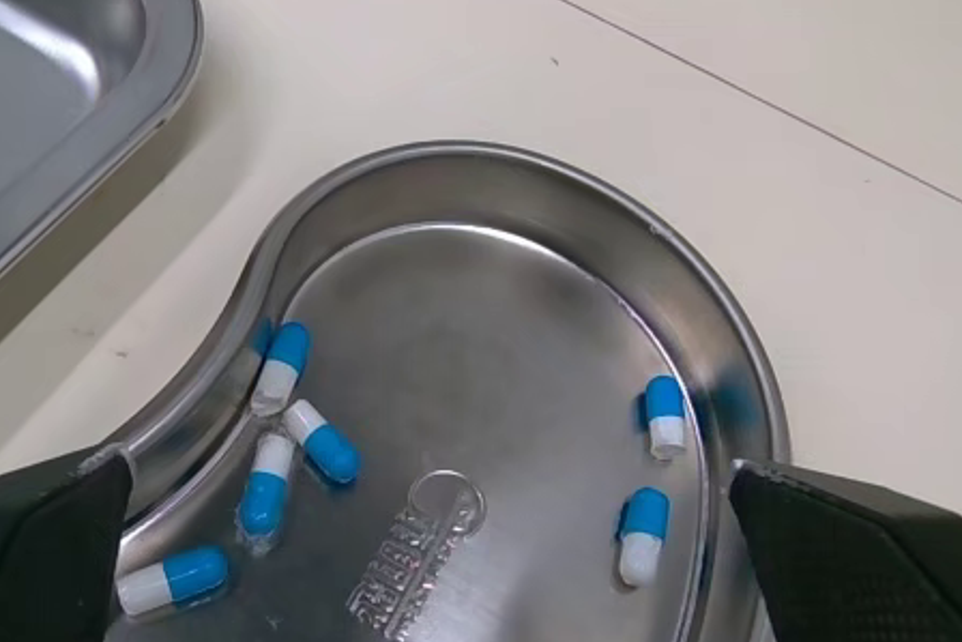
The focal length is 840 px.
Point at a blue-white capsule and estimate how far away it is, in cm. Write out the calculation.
Pixel: (649, 507)
Opposite edges: (630, 584), (653, 487)
Span in the image = √((653 − 630)² + (584 − 487)²) = 100 px
Physical span ≈ 2.0 cm
Distance from the camera = focal length × physical span ÷ span in the image = 840 × 2.0 ÷ 100 = 16.8 cm
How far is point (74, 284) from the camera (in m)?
0.184
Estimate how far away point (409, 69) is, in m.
0.229
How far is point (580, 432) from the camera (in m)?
0.184
